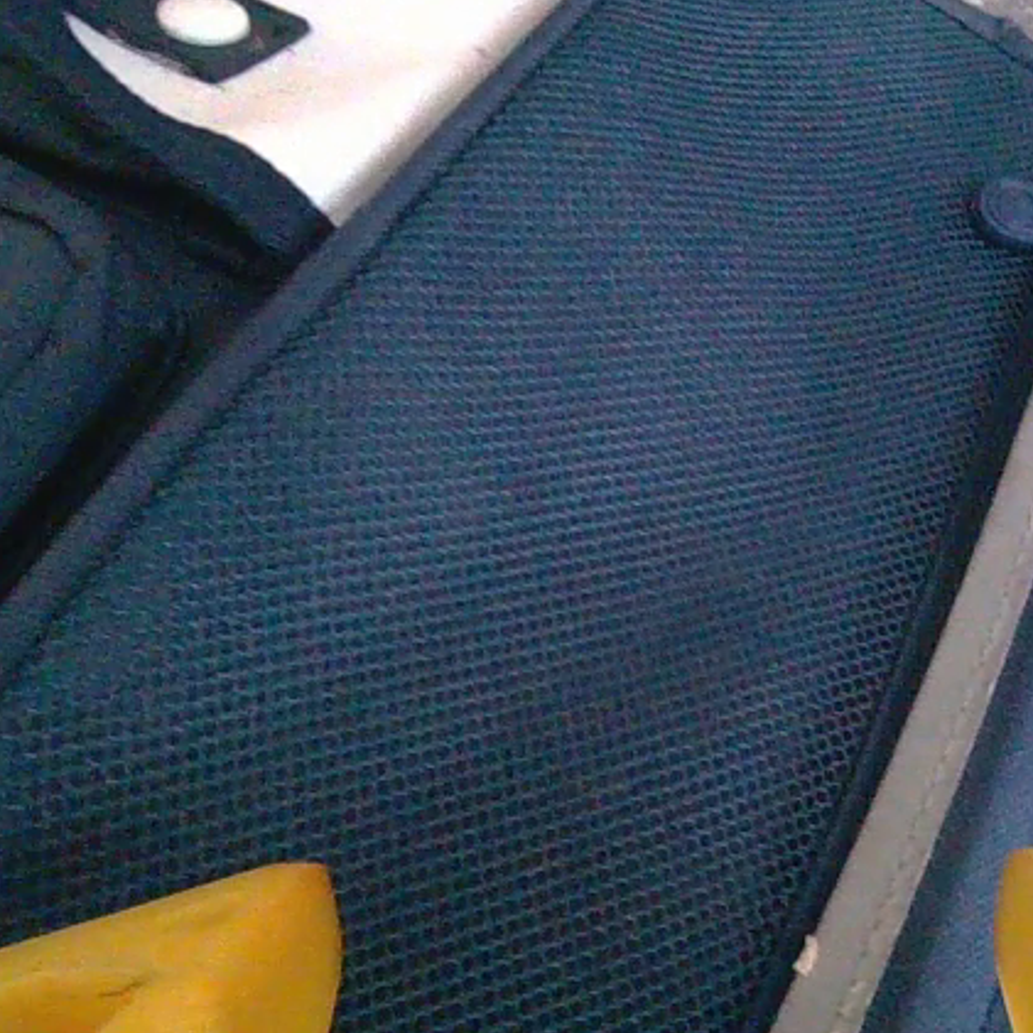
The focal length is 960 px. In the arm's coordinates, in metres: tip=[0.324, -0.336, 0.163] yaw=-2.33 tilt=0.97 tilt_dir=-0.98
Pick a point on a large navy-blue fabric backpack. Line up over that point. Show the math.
Large navy-blue fabric backpack: pixel (801, 479)
Spot straight below the gripper: (609, 930)
Error right in the image ≈ 0.029 m
Error up in the image ≈ 0.064 m
Image right, in the arm's axes = (cos(yaw), sin(yaw)) = (cos(-2.33), sin(-2.33)) = (-0.688, -0.725)
Image up, in the arm's axes = (-sin(yaw), cos(yaw)) = (0.725, -0.688)
Move = error right × image right + error up × image up = 0.029 × (-0.688, -0.725) + 0.064 × (0.725, -0.688) = (0.026, -0.065) m
Goal = tip + move = (0.324, -0.336) + (0.026, -0.065) = (0.350, -0.401) m
Length of the move = √(0.026² + (-0.065)²) = 0.070 m
Lined up before the move (within 0.02 m)? 0.070 ≥ 0.02, so no
